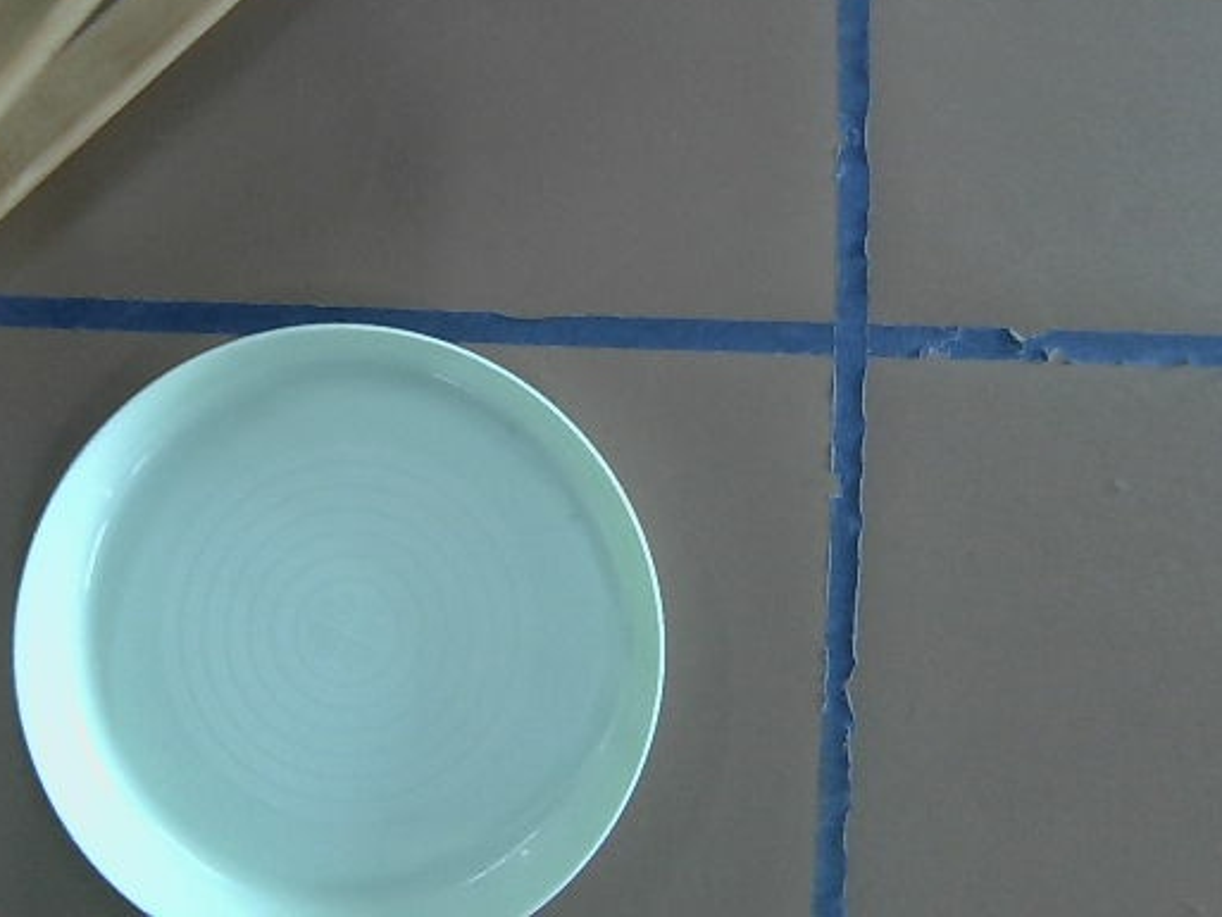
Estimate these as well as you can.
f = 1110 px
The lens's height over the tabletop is 336 mm.
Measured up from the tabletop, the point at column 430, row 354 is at 17 mm.
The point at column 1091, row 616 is 0 mm above the tabletop.
